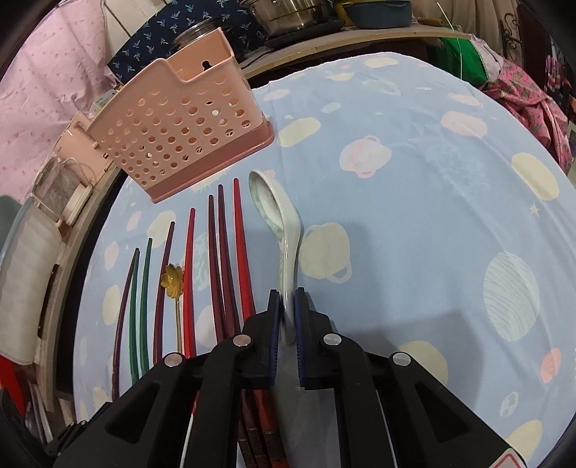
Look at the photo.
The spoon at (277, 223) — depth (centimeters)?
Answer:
About 15.0cm from the camera.
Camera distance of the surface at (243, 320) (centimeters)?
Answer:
12.5cm or so.
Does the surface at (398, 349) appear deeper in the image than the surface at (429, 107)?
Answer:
no
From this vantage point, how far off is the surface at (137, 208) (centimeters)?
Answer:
Estimated at 27.7cm.
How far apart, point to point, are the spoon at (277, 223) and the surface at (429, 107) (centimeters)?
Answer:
Around 19.5cm, point to point.
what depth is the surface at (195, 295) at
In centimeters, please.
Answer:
15.2cm, roughly.
